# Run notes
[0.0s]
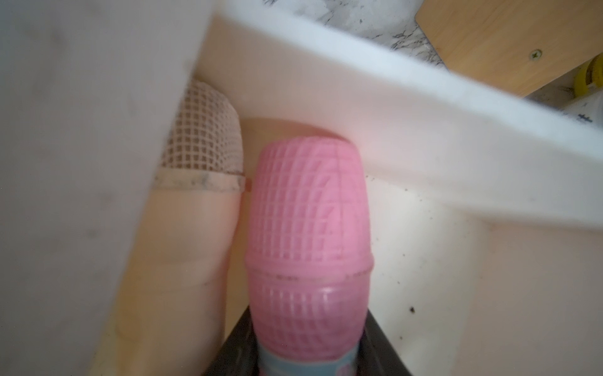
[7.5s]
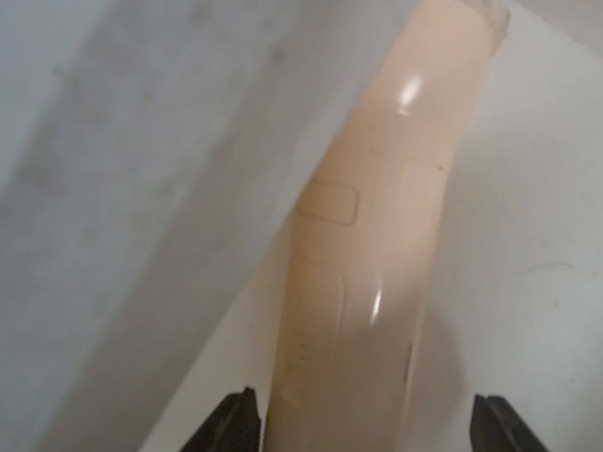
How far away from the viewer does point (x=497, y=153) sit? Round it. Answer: 11 centimeters.
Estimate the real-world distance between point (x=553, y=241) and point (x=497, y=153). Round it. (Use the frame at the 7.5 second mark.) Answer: 3 centimeters.
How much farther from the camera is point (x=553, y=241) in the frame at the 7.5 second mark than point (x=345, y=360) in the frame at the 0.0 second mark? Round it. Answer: 4 centimeters.
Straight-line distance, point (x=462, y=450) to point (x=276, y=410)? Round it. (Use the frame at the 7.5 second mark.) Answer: 8 centimeters.
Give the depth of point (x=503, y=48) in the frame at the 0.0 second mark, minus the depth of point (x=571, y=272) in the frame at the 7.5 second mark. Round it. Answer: 8 centimeters.
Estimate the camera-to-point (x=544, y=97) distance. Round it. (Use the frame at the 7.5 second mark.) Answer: 10 centimeters.
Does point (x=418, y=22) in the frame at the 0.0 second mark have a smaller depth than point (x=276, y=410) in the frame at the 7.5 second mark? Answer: No.
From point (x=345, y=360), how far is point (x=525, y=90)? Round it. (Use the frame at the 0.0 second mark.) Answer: 26 centimeters.
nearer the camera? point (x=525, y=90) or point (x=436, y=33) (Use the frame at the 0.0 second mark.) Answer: Point (x=525, y=90).
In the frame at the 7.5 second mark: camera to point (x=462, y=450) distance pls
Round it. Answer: 13 centimeters.
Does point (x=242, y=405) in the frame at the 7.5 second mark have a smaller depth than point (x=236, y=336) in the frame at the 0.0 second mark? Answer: No.
